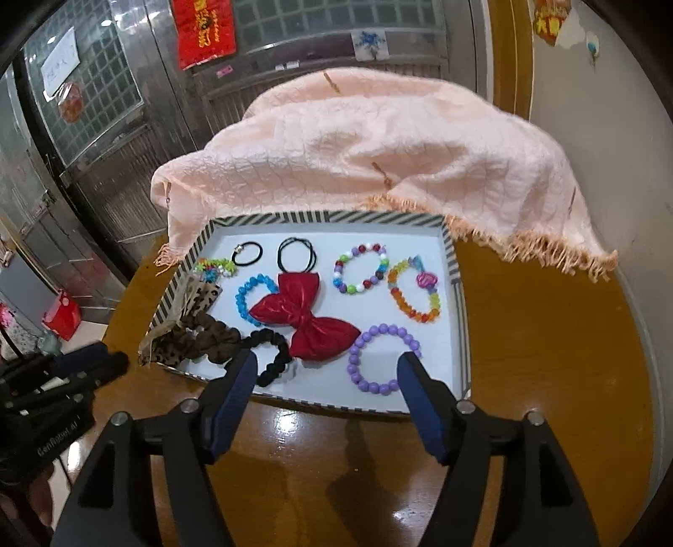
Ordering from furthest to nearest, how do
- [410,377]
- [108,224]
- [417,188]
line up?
[108,224]
[417,188]
[410,377]

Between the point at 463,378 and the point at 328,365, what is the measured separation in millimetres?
123

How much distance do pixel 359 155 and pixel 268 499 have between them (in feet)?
1.425

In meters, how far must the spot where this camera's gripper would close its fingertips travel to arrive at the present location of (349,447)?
0.115

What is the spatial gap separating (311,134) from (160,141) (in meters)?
0.623

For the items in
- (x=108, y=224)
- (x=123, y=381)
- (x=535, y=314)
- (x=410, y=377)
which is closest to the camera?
(x=410, y=377)

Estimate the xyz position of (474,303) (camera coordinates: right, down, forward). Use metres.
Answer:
(0.164, 0.018, 0.248)

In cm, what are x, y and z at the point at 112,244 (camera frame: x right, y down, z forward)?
(-113.2, -23.0, 101.2)

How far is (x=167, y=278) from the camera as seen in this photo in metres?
0.364

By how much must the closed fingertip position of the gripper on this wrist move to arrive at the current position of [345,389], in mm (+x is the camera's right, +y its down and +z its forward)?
(17, 55, 89)

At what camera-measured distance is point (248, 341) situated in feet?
0.836

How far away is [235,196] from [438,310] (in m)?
0.356

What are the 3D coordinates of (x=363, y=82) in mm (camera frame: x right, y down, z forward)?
(77, -413, 393)

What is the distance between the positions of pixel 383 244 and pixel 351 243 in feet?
0.136

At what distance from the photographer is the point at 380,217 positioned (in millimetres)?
308

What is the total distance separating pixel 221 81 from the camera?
1.527ft

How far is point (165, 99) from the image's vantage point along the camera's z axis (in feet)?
1.596

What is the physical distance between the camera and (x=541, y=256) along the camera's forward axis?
0.259 metres

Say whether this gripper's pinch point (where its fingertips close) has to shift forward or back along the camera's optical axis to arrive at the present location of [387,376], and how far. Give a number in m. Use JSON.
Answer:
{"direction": "forward", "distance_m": 0.089}

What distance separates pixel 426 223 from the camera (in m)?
0.298

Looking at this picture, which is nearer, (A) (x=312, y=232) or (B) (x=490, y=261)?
(B) (x=490, y=261)

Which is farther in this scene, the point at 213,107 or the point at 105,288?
the point at 105,288

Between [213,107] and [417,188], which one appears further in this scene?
[213,107]

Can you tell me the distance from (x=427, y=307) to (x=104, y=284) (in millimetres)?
1820

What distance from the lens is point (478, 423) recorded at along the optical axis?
0.205ft

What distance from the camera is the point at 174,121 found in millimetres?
552

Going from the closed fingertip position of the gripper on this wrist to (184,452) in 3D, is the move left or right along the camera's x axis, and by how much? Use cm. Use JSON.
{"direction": "left", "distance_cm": 4.0}
